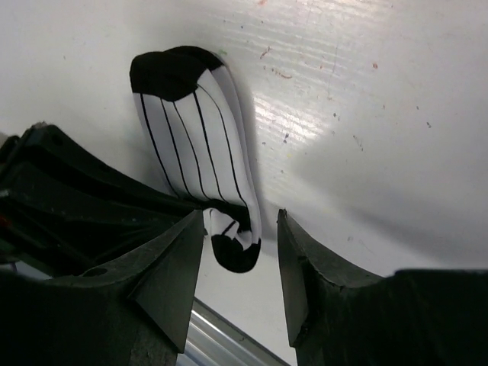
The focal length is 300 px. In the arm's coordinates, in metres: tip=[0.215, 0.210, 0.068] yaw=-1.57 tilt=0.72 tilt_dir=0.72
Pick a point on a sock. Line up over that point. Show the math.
Sock: pixel (184, 89)
Spot straight below the gripper: (288, 182)
Error right in the picture ~ -0.066 m
Error up in the picture ~ 0.058 m
Picture right, in the arm's axes = (cos(yaw), sin(yaw)) = (cos(-1.57), sin(-1.57)) = (0.001, -1.000)
Picture up, in the arm's axes = (-sin(yaw), cos(yaw)) = (1.000, 0.001)
Move = error right * picture right + error up * picture up = -0.066 * (0.001, -1.000) + 0.058 * (1.000, 0.001) = (0.058, 0.066) m
Target = tip + move = (0.215, 0.210) + (0.058, 0.066) = (0.273, 0.276) m
Length of the move = sqrt(0.058**2 + 0.066**2) = 0.088 m
Lined up before moving (within 0.02 m)? 0.088 >= 0.02, so no
